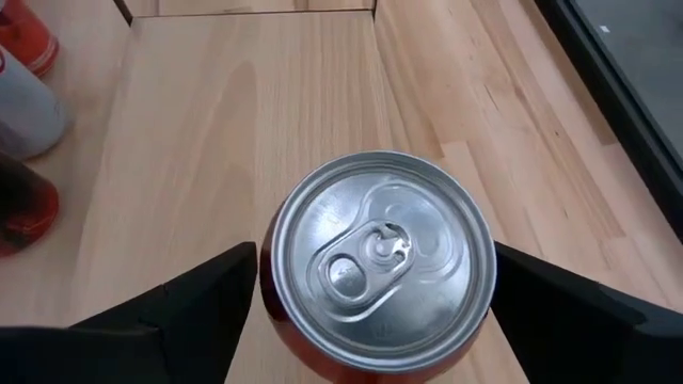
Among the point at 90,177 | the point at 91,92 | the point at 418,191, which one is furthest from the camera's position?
the point at 91,92

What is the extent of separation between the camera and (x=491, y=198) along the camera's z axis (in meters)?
0.272

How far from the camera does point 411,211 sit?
86 mm

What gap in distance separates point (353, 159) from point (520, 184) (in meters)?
0.235

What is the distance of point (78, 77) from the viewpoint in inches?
12.34

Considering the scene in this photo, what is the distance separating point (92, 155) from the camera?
28.2 cm

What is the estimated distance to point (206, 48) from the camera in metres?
0.270

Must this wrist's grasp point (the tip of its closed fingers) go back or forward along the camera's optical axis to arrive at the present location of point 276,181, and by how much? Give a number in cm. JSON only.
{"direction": "forward", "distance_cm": 11.8}

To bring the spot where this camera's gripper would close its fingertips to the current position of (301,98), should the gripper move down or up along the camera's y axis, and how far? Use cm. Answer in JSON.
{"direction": "up", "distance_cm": 8.9}

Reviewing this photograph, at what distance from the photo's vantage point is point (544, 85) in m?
0.319

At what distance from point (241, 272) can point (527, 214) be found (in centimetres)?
24.6

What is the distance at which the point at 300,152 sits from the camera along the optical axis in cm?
23.7

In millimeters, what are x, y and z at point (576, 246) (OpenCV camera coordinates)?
(179, 40, 258)

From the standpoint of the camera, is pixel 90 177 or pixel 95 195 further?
pixel 90 177

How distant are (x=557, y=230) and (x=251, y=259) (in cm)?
25.2

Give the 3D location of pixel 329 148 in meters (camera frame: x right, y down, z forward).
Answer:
(-0.007, -0.031, 0.238)

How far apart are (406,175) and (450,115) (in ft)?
0.776

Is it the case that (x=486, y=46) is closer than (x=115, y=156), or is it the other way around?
(x=115, y=156)

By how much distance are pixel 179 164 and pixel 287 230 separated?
0.176 meters

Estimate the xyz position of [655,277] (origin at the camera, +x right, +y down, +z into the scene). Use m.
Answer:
(0.232, 0.061, 0.250)

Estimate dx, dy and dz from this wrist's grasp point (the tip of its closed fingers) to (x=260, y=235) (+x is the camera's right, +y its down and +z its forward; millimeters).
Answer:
(-59, 7, 103)

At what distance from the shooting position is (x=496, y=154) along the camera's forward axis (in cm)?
28.8

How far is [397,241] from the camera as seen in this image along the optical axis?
0.083m

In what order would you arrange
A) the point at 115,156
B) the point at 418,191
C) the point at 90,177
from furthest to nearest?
the point at 90,177, the point at 115,156, the point at 418,191

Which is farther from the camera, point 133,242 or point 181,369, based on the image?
point 133,242

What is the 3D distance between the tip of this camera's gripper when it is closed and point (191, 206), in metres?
0.152

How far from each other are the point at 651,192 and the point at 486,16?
22.3 cm
